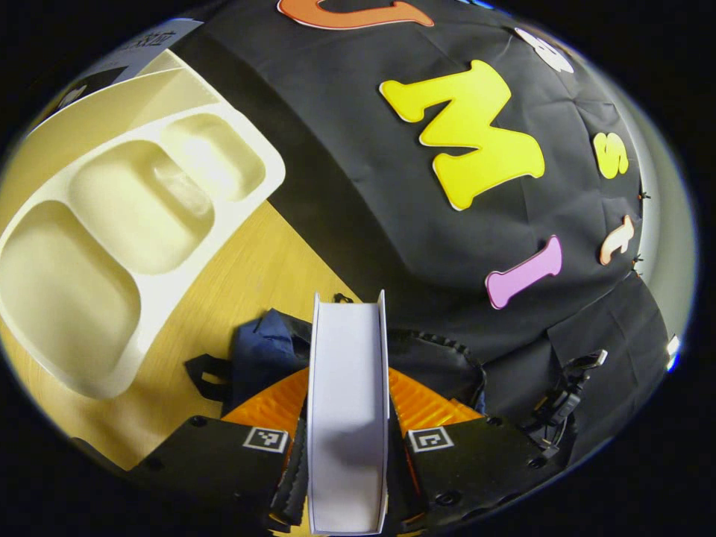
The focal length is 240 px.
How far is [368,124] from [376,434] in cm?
50.5

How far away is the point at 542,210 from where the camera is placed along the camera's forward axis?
49.6 cm

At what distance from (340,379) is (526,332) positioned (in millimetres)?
987

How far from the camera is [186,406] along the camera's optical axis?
0.592 feet

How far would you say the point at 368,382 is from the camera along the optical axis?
10.5cm

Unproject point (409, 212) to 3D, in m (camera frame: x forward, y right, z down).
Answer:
(0.522, 0.119, -0.146)

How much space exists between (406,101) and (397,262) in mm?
443

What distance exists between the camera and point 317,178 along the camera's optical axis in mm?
462

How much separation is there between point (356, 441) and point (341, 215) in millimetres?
501

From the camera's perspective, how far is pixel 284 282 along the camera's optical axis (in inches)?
16.20

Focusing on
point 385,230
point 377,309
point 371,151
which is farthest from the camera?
point 385,230

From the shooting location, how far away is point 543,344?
761mm

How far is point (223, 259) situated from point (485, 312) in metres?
0.79

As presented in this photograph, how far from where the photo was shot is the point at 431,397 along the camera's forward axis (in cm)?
10.0

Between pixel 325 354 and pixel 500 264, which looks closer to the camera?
pixel 325 354

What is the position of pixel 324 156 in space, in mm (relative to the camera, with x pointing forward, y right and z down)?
(428, -65, -254)

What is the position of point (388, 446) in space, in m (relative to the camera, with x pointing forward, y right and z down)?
(0.074, 0.014, 0.085)

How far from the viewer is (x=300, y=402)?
96 mm

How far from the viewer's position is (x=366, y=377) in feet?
0.35

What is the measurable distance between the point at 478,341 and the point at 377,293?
446mm

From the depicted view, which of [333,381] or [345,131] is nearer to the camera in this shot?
[333,381]

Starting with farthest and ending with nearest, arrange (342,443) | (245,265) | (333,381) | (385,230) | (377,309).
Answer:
(385,230) > (245,265) > (377,309) > (333,381) > (342,443)
